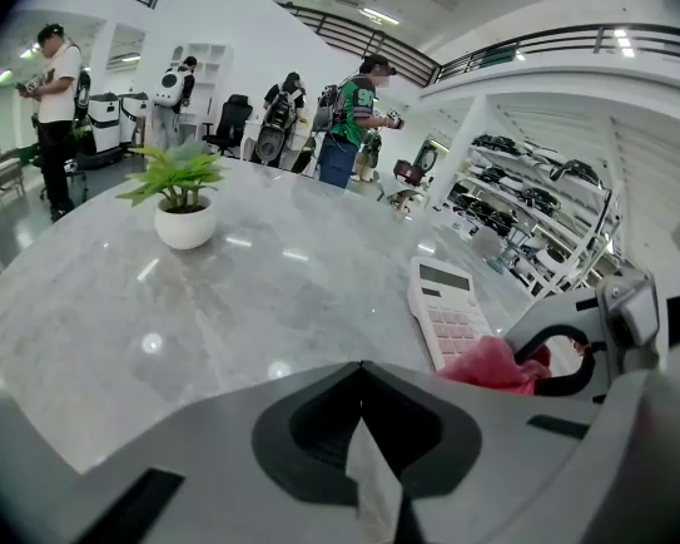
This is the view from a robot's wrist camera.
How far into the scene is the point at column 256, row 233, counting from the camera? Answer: Approx. 22.9cm.
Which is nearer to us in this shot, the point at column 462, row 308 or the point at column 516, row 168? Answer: The point at column 462, row 308.
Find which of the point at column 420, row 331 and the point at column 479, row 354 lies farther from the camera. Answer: The point at column 420, row 331.
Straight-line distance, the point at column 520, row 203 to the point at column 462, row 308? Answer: Approx. 198.2cm.
